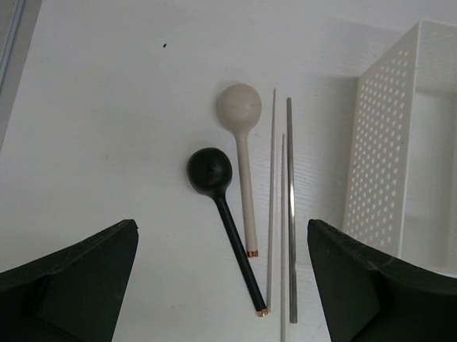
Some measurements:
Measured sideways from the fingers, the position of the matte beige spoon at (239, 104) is 1.4 cm right.
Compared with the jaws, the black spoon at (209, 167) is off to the left.
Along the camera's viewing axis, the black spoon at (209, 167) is 29.5 cm out.
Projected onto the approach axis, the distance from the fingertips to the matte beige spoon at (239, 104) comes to 17.7 cm.
